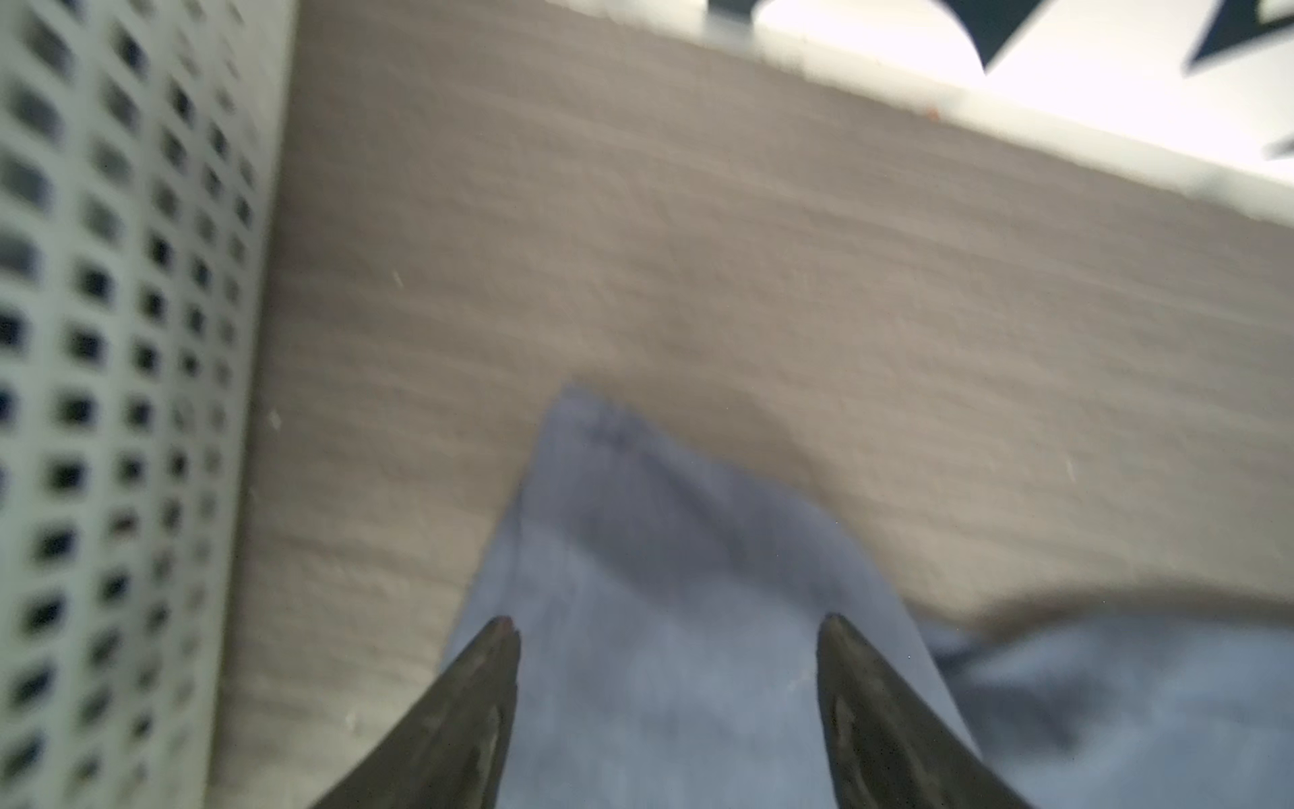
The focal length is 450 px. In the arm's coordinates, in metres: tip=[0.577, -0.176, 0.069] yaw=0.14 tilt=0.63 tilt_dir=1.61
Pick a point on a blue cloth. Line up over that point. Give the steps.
Blue cloth: at (667, 574)
Where the gripper would land: (642, 594)
Offset right in the picture: about 0.008 m
Offset up in the picture: about 0.005 m
Picture right, in the arm's axes = (cos(yaw), sin(yaw)) = (cos(0.14), sin(0.14)) = (0.990, 0.140)
Picture up, in the arm's axes = (-sin(yaw), cos(yaw)) = (-0.140, 0.990)
Move = offset right * picture right + offset up * picture up = 0.008 * (0.990, 0.140) + 0.005 * (-0.140, 0.990) = (0.007, 0.006) m
Goal = tip + move = (0.577, -0.176) + (0.007, 0.006) = (0.584, -0.170) m
Distance to move = sqrt(0.007^2 + 0.006^2) = 0.009 m
Lined up already (within 0.02 m)? 0.009 < 0.02, so yes
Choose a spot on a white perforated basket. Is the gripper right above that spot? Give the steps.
White perforated basket: at (141, 88)
Where the gripper would land: (642, 594)
Offset right in the picture: about -0.105 m
Offset up in the picture: about 0.106 m
Picture right, in the arm's axes = (cos(yaw), sin(yaw)) = (cos(0.14), sin(0.14)) = (0.990, 0.140)
Picture up, in the arm's axes = (-sin(yaw), cos(yaw)) = (-0.140, 0.990)
Move = offset right * picture right + offset up * picture up = -0.105 * (0.990, 0.140) + 0.106 * (-0.140, 0.990) = (-0.119, 0.090) m
Goal = tip + move = (0.577, -0.176) + (-0.119, 0.090) = (0.458, -0.086) m
Distance to move = sqrt((-0.119)^2 + 0.090^2) = 0.149 m
Lined up (within 0.02 m)? 0.149 >= 0.02, so no
